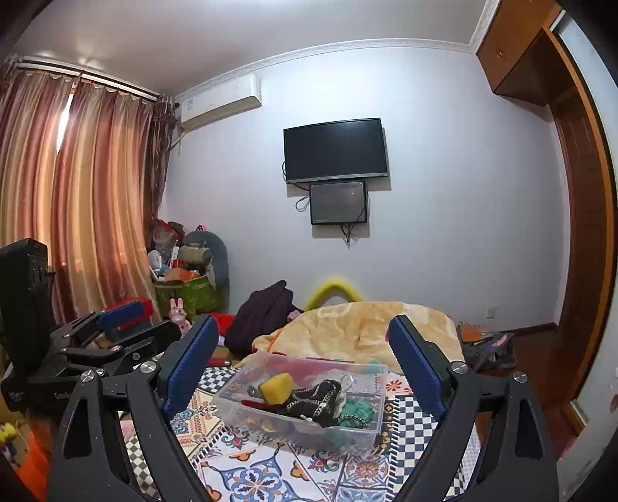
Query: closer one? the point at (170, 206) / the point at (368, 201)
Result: The point at (368, 201).
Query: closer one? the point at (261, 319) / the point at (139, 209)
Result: The point at (261, 319).
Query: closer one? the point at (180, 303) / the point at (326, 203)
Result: The point at (180, 303).
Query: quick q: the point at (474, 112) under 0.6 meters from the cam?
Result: No.
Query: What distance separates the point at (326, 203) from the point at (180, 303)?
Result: About 1.13 meters.
